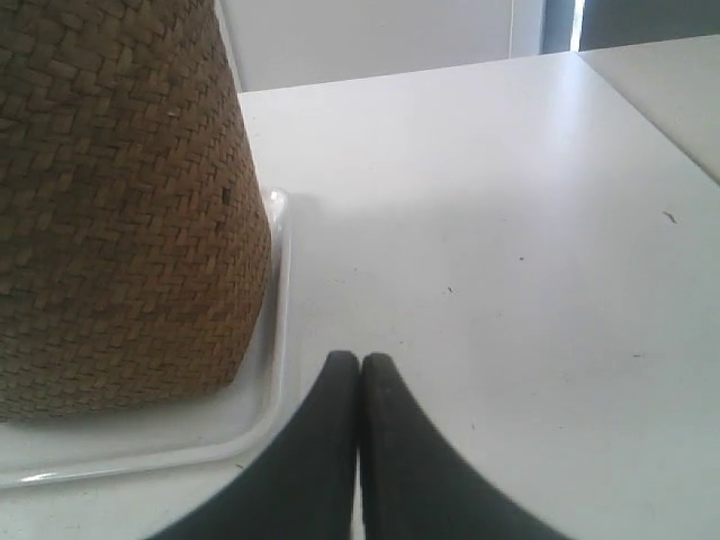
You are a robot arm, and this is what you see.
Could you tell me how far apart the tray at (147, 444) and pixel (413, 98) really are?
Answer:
about 46.0 centimetres
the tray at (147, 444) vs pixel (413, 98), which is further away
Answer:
pixel (413, 98)
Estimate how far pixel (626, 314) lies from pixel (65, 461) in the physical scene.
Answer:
about 32.2 centimetres
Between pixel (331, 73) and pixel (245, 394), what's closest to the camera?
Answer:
pixel (245, 394)
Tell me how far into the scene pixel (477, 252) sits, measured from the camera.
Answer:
about 39.1 centimetres
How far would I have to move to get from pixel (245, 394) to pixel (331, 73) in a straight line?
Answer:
about 96.7 centimetres
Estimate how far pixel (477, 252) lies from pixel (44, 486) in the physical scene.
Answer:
about 29.2 centimetres
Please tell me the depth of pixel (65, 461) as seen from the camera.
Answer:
about 29.6 centimetres
